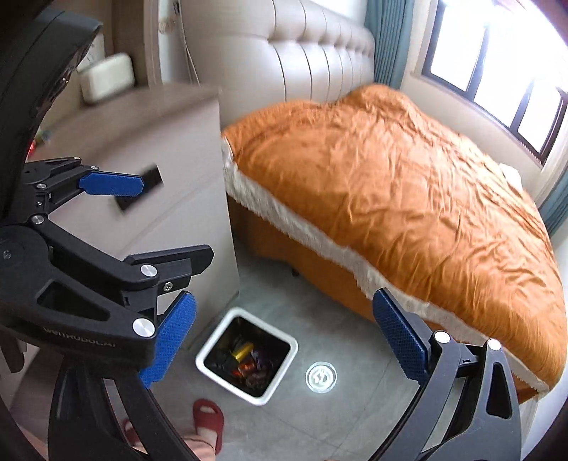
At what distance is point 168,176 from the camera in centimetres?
28.7

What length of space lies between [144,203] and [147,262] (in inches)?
9.65

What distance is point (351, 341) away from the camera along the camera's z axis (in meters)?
0.80

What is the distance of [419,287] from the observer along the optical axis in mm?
464

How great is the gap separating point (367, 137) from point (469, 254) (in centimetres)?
58.7

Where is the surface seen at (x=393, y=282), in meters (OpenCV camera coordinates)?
(0.278, 0.125, 0.489)

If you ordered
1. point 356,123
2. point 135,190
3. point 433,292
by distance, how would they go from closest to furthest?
point 135,190 < point 433,292 < point 356,123

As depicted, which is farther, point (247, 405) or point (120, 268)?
point (247, 405)

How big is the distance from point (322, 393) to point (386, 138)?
3.521 ft

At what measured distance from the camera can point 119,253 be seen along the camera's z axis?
0.27 m

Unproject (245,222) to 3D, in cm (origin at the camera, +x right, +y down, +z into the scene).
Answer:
(-13.9, -3.8, 80.8)

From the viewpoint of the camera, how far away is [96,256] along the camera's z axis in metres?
0.06

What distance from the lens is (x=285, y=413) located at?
0.60 metres

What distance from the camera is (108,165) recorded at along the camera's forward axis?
0.18m

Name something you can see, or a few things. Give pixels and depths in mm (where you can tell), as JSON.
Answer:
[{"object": "round floor drain", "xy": [321, 377], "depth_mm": 699}, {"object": "collected trash", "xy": [248, 361], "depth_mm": 686}, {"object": "padded headboard", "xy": [312, 60], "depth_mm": 713}, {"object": "white bedside cabinet", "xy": [149, 198], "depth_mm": 274}, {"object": "red slipper", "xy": [208, 415]}]

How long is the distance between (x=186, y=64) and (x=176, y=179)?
1.433 ft

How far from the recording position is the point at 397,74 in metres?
1.38

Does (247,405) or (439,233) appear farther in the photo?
(247,405)
